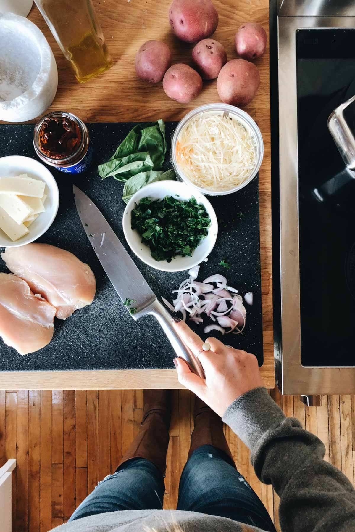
How wide is the chef's knife, so I know how far to open the claw?
Options: 17.3 centimetres | 4.0 centimetres | 8.3 centimetres
4.0 centimetres

Width across the red potato located at <238, 82>, please.
Options: 11.0 centimetres | 3.0 centimetres | 5.8 centimetres
5.8 centimetres

Estimate, in the real 3D scene, the distance from the red potato located at <238, 82> to the plastic container located at <240, 119>.
Options: 39.2 centimetres | 19.1 centimetres | 9.3 centimetres | 4.5 centimetres
4.5 centimetres

will need to grip the plastic container located at <240, 119>, how wide is it
Options: 7.2 centimetres | 11.9 centimetres | 32.2 centimetres | 19.6 centimetres
11.9 centimetres

